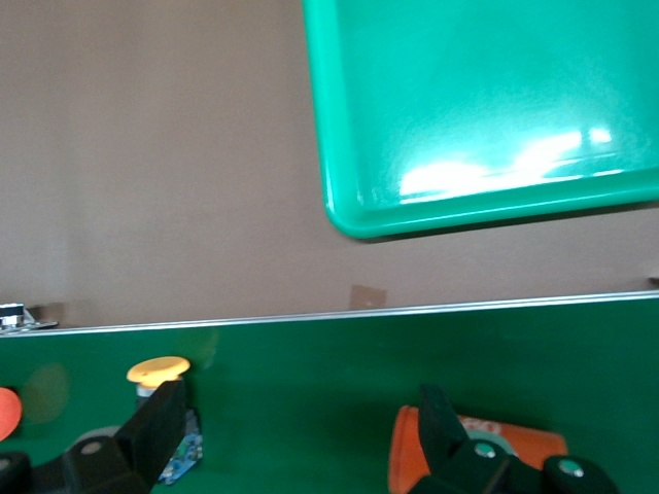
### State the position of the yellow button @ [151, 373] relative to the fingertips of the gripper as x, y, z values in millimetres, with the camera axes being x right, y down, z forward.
(-111, 25, 105)

